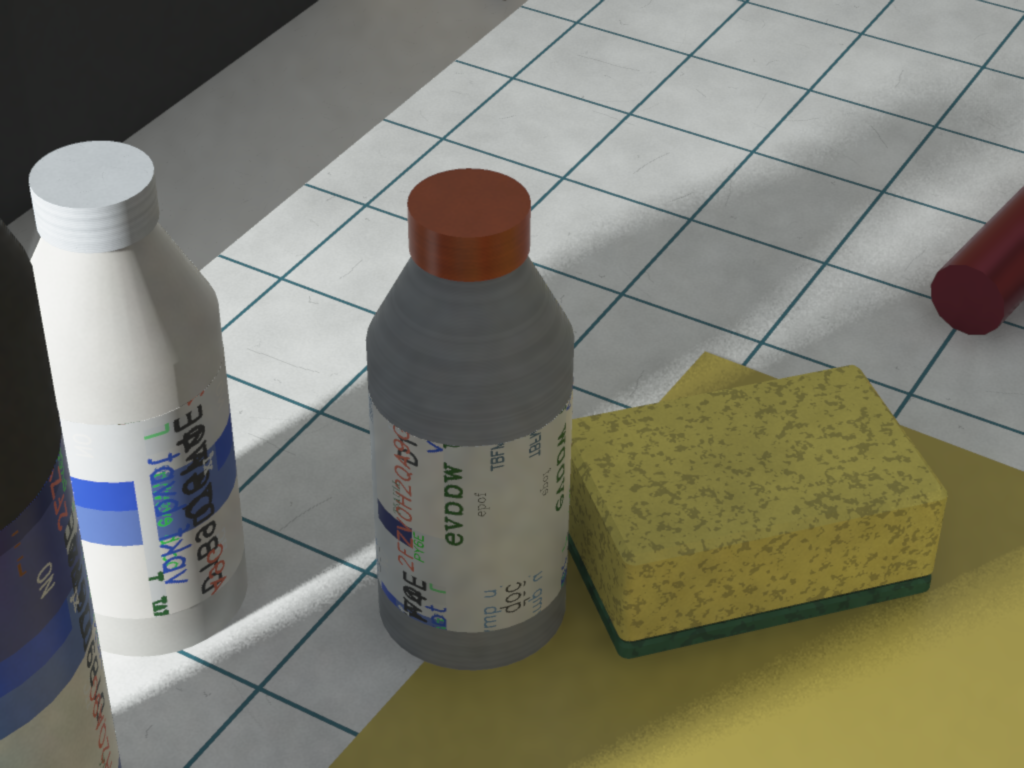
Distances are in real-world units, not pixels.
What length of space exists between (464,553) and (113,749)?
11.2 cm

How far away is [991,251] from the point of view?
0.67 metres

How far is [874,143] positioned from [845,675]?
10.90 inches

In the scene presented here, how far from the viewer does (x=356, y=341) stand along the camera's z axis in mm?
669

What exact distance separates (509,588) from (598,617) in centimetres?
4.3

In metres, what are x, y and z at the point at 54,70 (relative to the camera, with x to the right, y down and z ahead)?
(-0.512, -0.351, 2.257)

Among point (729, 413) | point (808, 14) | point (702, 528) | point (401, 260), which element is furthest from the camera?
point (808, 14)

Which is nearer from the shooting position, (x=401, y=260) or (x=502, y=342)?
(x=502, y=342)

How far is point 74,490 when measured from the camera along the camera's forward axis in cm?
52.1

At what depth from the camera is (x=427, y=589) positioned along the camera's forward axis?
21.16 inches

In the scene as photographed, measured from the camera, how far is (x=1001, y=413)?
0.64 meters

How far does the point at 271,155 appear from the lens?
94.38 inches

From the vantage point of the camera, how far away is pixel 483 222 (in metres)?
0.48

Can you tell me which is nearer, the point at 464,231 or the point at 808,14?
the point at 464,231

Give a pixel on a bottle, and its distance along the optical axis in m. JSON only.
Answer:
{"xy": [138, 402], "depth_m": 0.502}

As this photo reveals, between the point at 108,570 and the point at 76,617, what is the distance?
0.404 ft

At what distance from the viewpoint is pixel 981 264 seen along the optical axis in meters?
0.66

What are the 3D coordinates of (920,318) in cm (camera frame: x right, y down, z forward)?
(13.8, -2.2, 68.0)
